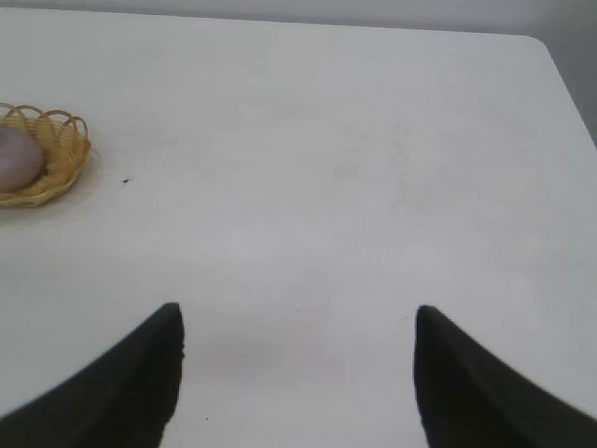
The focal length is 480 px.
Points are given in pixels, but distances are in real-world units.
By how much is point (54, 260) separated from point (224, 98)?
0.245 m

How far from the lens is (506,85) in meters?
0.563

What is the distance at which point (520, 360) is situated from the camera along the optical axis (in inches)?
13.81

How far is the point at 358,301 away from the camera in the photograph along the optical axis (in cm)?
37.7

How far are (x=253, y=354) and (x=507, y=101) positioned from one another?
0.403 metres

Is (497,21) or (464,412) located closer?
(464,412)

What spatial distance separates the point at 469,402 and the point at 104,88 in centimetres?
54.3

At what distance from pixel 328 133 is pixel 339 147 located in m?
0.023

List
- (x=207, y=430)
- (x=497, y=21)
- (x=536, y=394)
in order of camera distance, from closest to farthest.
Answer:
(x=536, y=394), (x=207, y=430), (x=497, y=21)

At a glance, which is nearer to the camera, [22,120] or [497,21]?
[22,120]

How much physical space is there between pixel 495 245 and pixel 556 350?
9.7cm

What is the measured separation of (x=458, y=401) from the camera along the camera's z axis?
0.093 m

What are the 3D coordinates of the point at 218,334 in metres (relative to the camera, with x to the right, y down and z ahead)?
(-0.061, 0.090, 0.356)

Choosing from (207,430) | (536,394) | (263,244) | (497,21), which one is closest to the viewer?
(536,394)

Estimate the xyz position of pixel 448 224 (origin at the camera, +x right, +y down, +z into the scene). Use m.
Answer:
(0.131, 0.010, 0.429)

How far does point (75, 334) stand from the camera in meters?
0.353

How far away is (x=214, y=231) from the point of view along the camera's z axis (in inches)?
16.35

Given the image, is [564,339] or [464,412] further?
[564,339]

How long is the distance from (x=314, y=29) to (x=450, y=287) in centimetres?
40.0

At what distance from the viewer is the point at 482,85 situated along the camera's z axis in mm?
561

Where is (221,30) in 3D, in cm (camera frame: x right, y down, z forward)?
(-10.3, -23.7, 62.1)

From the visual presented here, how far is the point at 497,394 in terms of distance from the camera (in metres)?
0.081

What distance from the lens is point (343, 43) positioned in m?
0.610
